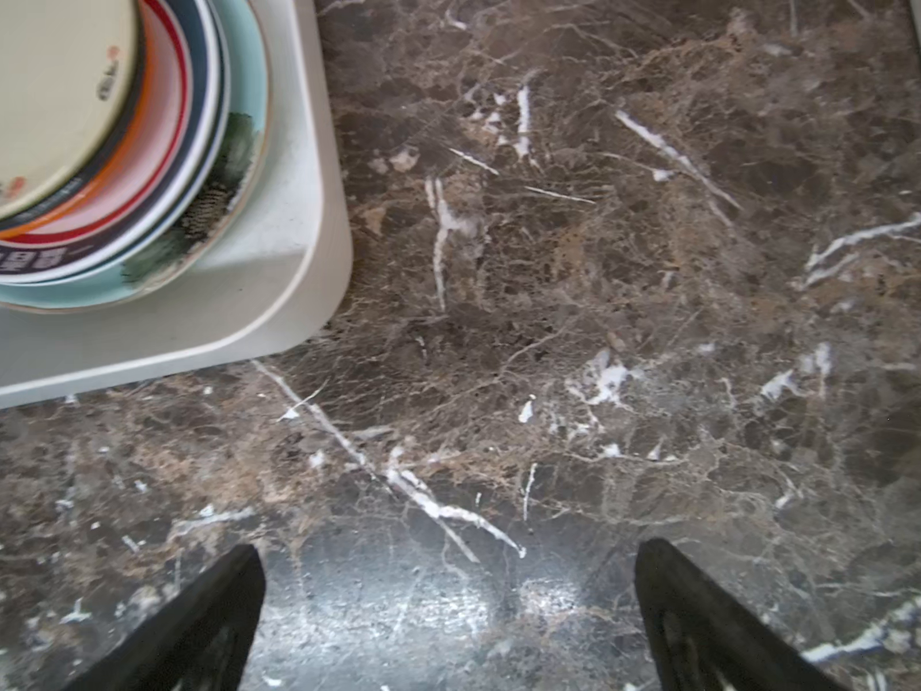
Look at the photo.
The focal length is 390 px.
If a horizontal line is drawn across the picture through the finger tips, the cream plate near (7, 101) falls above it.
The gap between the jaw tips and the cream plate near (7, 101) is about 10.6 inches.
